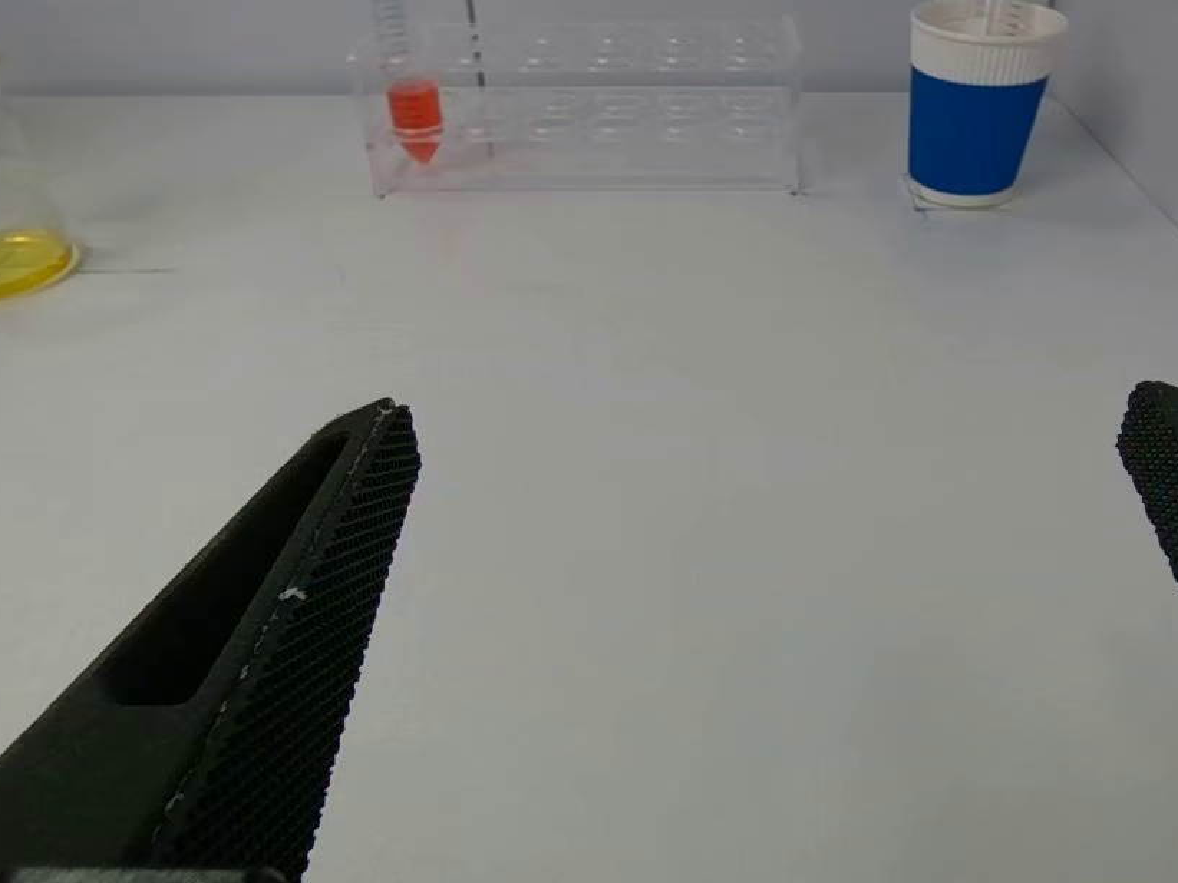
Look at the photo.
| the cup @ 980,72 longest visible dimension | 8.9 centimeters |
| width (the cup @ 980,72) | 6.3 centimeters |
| depth at the cup @ 980,72 | 44.9 centimeters |
